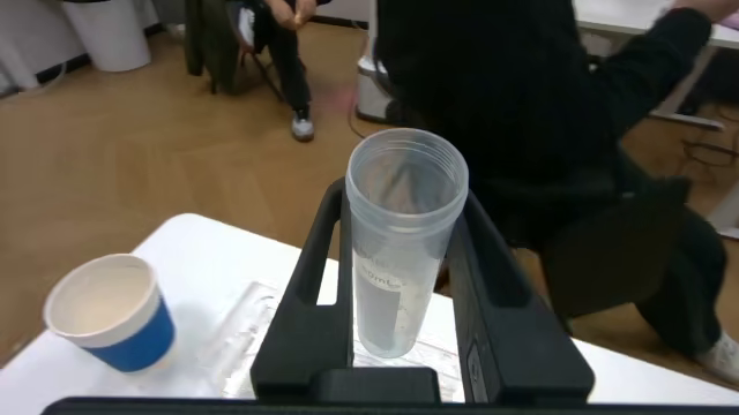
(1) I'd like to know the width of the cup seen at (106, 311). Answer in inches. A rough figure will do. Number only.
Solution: 4
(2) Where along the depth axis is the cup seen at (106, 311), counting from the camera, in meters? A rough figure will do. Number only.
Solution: 0.31
